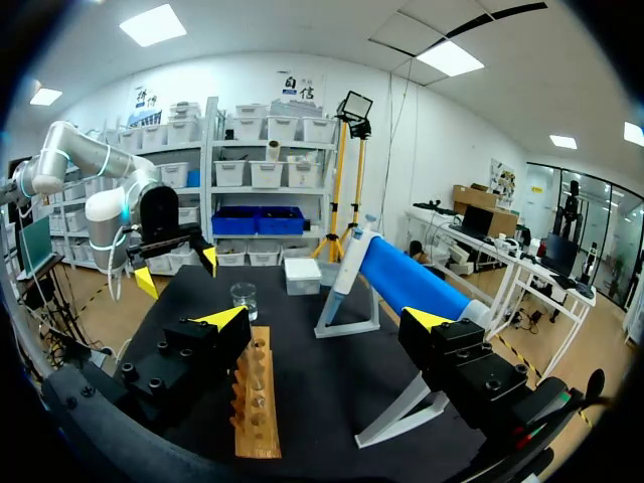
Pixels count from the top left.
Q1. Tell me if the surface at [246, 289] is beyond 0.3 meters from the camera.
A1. yes

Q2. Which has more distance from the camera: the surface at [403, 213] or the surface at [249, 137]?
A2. The surface at [403, 213], it's more distant.

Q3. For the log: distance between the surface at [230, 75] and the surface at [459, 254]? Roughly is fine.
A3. Roughly 3.7 meters.

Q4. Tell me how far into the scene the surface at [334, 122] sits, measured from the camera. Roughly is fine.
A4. It's roughly 1.7 meters from the lens.

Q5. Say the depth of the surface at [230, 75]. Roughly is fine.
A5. The camera is 1.7 meters from the surface at [230, 75].

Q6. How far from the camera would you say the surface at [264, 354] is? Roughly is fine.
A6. Its depth is about 0.3 meters.

